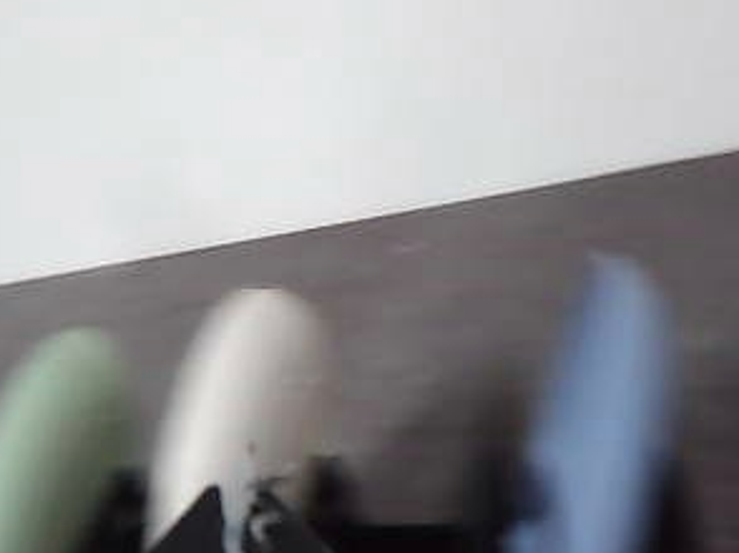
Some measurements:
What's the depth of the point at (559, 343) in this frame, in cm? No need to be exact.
about 70 cm
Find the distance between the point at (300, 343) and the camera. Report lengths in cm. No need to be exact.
about 52 cm
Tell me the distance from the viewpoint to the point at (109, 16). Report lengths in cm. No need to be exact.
about 85 cm
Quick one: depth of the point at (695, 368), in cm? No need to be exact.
about 64 cm
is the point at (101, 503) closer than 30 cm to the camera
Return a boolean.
false
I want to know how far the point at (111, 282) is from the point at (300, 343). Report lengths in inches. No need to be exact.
about 20 in
